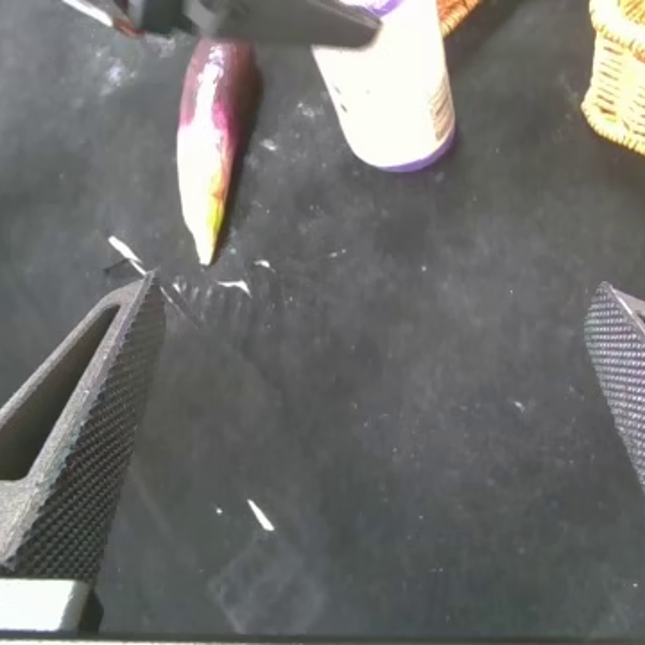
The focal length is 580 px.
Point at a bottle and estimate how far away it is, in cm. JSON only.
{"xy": [389, 81], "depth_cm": 28.2}
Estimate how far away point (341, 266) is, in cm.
33.2
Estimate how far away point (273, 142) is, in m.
0.39
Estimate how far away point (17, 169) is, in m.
0.47
